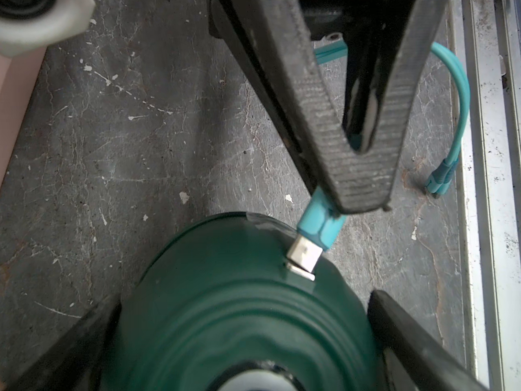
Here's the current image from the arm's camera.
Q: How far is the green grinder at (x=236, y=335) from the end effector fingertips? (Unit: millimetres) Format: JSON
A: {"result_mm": 32}
